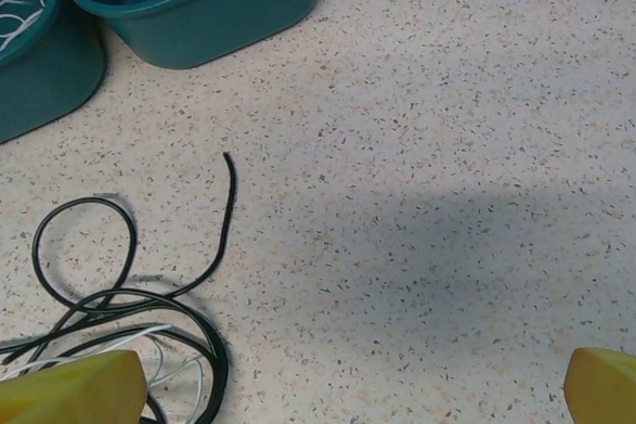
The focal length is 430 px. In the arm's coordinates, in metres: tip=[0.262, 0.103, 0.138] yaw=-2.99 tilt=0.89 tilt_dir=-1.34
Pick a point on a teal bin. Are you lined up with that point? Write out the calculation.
Teal bin: pixel (180, 28)
Where the gripper would land if lowered straight down: (376, 392)
Offset right in the picture ≈ -0.111 m
Offset up in the picture ≈ 0.202 m
Picture right, in the arm's axes = (cos(yaw), sin(yaw)) = (cos(-2.99), sin(-2.99)) = (-0.989, -0.151)
Picture up, in the arm's axes = (-sin(yaw), cos(yaw)) = (0.151, -0.989)
Move = offset right · picture right + offset up · picture up = -0.111 · (-0.989, -0.151) + 0.202 · (0.151, -0.989) = (0.140, -0.183) m
Target = tip + move = (0.262, 0.103) + (0.140, -0.183) = (0.402, -0.080) m
Length of the move = √(0.140² + (-0.183)²) = 0.230 m
Lined up (within 0.02 m)? 0.230 ≥ 0.02, so no
